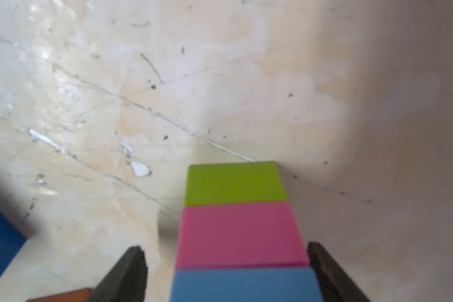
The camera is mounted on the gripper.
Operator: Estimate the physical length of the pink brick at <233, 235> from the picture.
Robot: approximately 0.031 m
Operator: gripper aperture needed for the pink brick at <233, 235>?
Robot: approximately 0.017 m
